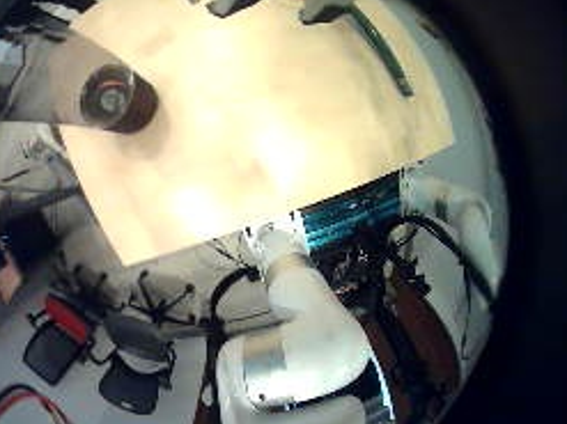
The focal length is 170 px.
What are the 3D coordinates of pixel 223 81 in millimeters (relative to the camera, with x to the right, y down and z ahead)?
(-82, -243, 262)

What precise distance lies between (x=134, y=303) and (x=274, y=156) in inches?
69.35

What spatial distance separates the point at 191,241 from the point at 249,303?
1310mm

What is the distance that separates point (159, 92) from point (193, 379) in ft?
5.418

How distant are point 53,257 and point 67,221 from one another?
2.122 ft

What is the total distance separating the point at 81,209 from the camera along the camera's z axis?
2.299ft

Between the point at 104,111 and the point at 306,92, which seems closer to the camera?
the point at 104,111

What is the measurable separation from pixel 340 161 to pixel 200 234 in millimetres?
327

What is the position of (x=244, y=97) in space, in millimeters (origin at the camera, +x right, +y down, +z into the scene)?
(-51, -209, 281)

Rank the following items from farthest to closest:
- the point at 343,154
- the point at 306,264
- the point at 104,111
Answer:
1. the point at 343,154
2. the point at 306,264
3. the point at 104,111

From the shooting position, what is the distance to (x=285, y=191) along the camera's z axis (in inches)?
13.79

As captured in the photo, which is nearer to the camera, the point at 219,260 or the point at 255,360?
the point at 255,360

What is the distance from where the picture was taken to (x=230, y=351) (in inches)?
5.96

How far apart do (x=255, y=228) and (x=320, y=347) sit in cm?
28.9

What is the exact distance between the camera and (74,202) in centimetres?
66.3

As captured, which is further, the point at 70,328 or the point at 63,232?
the point at 63,232

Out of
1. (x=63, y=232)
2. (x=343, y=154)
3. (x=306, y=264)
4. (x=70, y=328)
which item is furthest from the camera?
(x=63, y=232)

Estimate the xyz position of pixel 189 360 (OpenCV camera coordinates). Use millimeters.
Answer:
(-627, 1263, 969)

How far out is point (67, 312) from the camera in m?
0.406

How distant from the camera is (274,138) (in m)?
0.317

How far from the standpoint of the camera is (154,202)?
27.7 cm

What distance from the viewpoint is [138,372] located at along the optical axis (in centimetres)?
56.8

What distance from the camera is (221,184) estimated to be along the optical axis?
1.017ft
